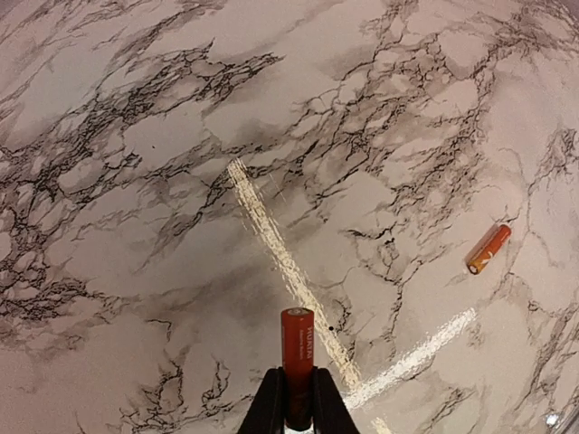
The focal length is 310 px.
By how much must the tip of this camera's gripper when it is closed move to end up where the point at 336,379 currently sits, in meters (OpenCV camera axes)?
(0.023, 0.036, 0.066)

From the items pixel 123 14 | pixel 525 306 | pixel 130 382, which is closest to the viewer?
pixel 130 382

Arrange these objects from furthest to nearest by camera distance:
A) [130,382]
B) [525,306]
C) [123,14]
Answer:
[123,14], [525,306], [130,382]

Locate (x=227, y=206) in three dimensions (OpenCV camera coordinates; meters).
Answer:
(-0.039, -0.010, 0.175)

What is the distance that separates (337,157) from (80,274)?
7.09 inches

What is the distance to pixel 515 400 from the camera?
6.28 inches

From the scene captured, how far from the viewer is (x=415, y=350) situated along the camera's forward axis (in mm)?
165

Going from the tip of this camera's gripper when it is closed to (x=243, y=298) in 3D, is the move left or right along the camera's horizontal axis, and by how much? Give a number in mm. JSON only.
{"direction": "left", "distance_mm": 30}

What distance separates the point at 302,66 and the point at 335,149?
0.07m

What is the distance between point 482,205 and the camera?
0.616 feet

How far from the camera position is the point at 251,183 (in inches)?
7.04

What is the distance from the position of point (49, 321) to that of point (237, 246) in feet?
0.47

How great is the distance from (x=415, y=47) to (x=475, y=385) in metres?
0.26

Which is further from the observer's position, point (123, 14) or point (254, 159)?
point (123, 14)

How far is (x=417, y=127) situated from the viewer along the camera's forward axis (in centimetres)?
19.6

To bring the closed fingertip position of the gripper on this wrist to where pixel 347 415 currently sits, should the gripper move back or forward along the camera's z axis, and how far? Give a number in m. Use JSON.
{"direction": "back", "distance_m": 0.029}

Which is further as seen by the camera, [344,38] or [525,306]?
[344,38]

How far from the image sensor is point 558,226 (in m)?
0.19

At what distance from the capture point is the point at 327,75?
0.20 m

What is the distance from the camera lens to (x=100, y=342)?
15.2cm

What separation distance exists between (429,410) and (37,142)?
13.41 inches

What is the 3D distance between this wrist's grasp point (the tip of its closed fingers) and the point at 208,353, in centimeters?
8.3

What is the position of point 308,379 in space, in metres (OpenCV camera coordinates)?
(0.004, 0.049, 0.088)

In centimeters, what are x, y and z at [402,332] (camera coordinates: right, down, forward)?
(6.4, 6.5, 16.7)

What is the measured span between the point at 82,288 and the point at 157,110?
0.419 feet

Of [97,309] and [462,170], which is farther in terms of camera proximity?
[462,170]

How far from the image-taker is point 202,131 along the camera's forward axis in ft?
0.60
